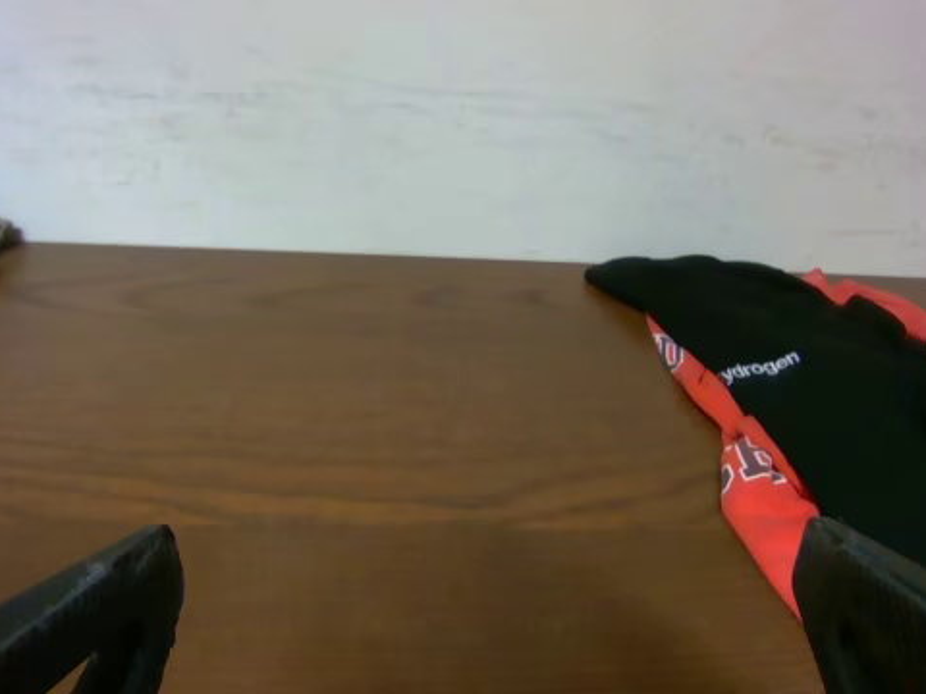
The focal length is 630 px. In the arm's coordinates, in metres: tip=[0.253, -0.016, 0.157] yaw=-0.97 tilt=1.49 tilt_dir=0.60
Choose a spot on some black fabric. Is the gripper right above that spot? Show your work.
Black fabric: at (876, 411)
Going straight down, the gripper lands: below the picture
Offset right in the picture ≈ 0.241 m
Offset up in the picture ≈ 0.244 m
Picture right, in the arm's axes = (cos(yaw), sin(yaw)) = (cos(-0.97), sin(-0.97)) = (0.565, -0.825)
Picture up, in the arm's axes = (-sin(yaw), cos(yaw)) = (0.825, 0.565)
Move = offset right × picture right + offset up × picture up = 0.241 × (0.565, -0.825) + 0.244 × (0.825, 0.565) = (0.337, -0.061) m
New position = tip + move = (0.253, -0.016) + (0.337, -0.061) = (0.590, -0.077) m
Length of the move = √(0.337² + (-0.061)²) = 0.342 m
Lined up (within 0.02 m)? 0.342 ≥ 0.02, so no
